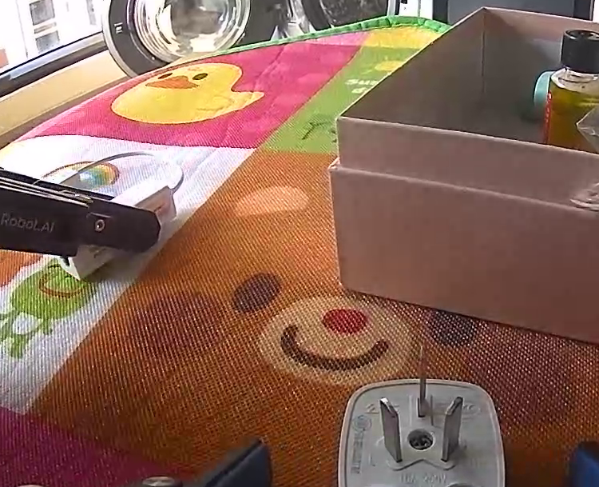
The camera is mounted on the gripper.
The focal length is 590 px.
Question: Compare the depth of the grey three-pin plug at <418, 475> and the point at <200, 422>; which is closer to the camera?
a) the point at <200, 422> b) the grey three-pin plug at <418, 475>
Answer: b

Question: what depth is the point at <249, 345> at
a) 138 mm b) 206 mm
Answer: b

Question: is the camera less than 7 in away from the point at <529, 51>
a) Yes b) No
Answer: b

